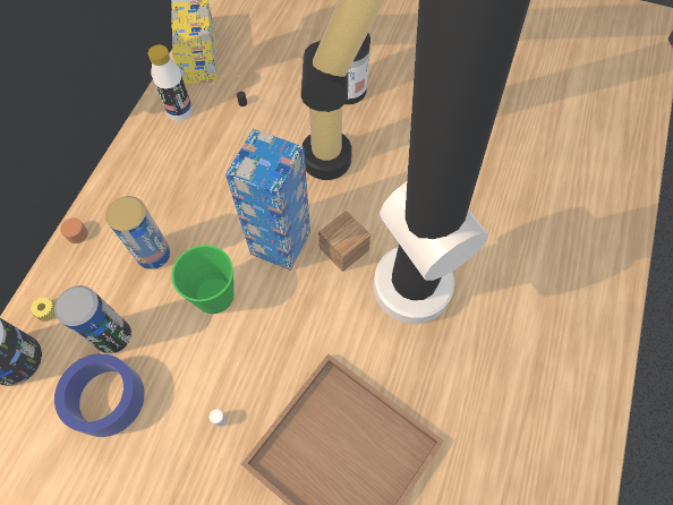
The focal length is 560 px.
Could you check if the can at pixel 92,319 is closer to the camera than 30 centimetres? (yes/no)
no
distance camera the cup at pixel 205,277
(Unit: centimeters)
approximately 82.6 centimetres
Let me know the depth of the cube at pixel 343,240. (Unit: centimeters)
approximately 80.6 centimetres
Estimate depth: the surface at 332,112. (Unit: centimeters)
approximately 79.0 centimetres
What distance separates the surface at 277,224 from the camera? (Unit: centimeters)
approximately 72.0 centimetres
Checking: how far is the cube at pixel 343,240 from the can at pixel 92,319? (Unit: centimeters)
approximately 35.1 centimetres
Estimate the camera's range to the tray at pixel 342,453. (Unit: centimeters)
approximately 72.7 centimetres
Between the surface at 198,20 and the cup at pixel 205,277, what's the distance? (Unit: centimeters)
approximately 46.7 centimetres
